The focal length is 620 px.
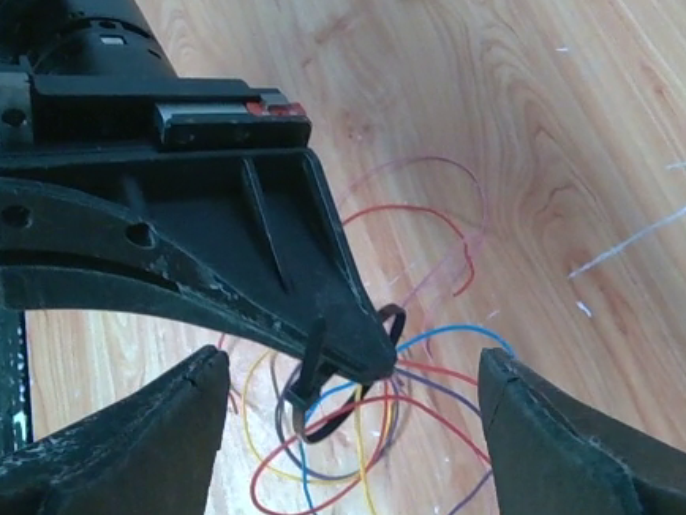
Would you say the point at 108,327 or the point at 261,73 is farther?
the point at 261,73

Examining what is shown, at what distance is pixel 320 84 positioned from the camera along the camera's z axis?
0.433 metres

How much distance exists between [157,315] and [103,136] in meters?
0.057

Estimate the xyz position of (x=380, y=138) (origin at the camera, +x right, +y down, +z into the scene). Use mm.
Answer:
(24, -77, 399)

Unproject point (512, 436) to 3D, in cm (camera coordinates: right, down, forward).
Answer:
(3.3, 3.5, 11.7)

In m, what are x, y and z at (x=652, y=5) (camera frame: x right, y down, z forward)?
(0.185, -0.151, 0.367)

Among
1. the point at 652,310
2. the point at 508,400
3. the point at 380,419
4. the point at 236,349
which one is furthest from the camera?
the point at 236,349

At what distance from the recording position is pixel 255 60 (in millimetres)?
463

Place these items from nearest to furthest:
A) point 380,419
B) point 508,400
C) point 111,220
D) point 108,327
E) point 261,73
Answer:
point 508,400 < point 111,220 < point 380,419 < point 108,327 < point 261,73

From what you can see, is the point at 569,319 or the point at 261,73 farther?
the point at 261,73

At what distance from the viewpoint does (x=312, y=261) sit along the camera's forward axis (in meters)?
0.195

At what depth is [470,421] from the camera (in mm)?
316

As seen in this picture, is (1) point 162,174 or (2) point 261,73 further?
(2) point 261,73

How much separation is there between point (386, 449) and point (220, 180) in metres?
0.191

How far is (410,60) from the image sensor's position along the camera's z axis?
0.414 metres

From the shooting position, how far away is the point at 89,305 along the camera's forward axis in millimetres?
193

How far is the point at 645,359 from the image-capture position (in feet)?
0.976

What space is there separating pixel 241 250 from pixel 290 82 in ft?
0.930

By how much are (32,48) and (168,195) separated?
3.27 inches

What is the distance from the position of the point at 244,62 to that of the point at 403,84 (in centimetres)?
13.2

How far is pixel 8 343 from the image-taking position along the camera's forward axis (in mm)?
448

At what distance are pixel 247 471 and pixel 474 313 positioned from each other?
0.157 metres

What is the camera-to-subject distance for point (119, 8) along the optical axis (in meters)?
0.240
